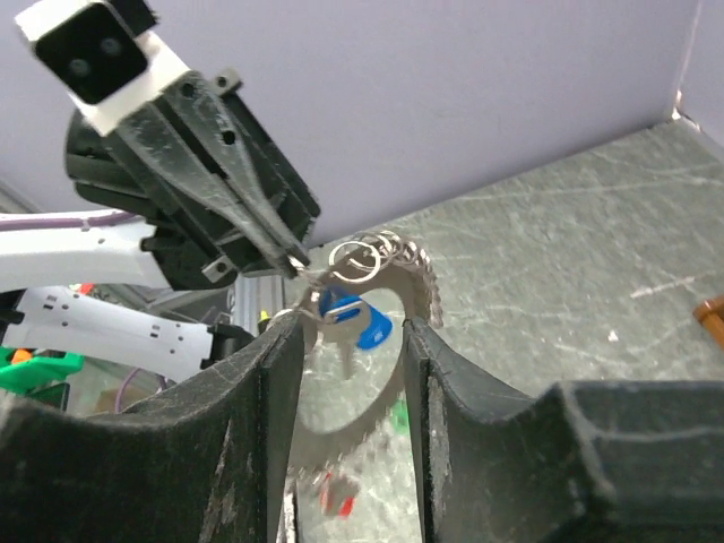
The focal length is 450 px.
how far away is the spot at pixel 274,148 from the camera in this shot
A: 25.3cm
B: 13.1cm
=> A: 25.3cm
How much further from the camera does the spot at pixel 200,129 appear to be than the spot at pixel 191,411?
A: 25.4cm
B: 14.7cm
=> B: 14.7cm
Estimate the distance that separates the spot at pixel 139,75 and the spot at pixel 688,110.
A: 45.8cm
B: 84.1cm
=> B: 84.1cm
